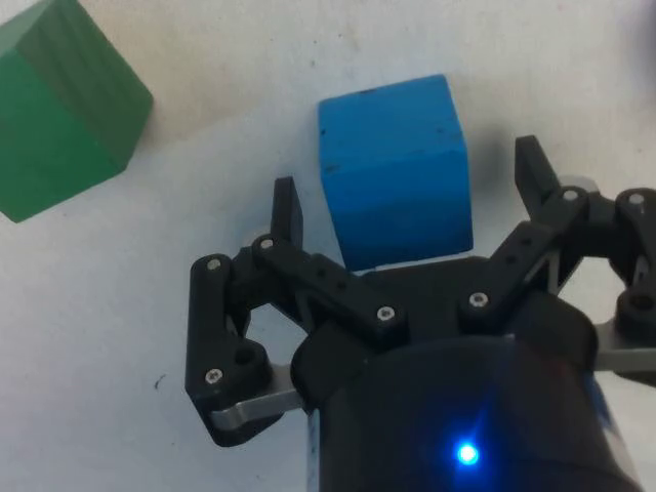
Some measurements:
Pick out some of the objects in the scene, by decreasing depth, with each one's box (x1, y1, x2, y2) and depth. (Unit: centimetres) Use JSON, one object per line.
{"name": "blue wooden block", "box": [319, 76, 473, 271], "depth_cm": 20.7}
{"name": "green wooden block", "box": [0, 0, 153, 221], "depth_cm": 19.2}

